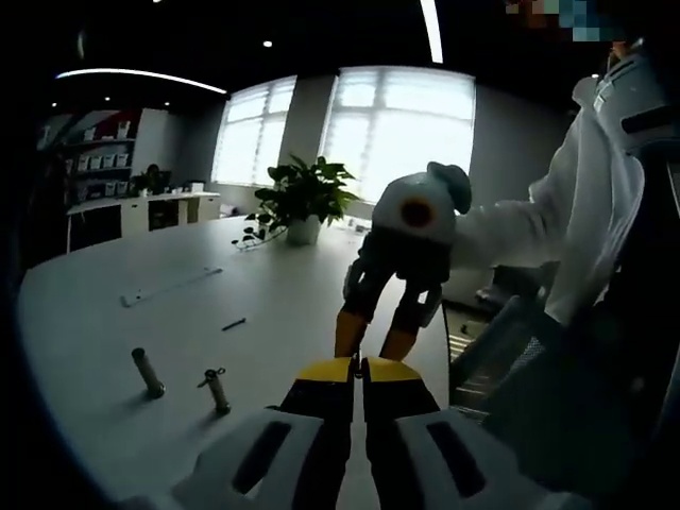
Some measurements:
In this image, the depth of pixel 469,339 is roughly 1.69 m.
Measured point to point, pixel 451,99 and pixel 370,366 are 2.86 m apart.
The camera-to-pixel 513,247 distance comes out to 0.25 m.
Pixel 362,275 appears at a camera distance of 0.22 m.
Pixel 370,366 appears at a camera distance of 0.10 m.
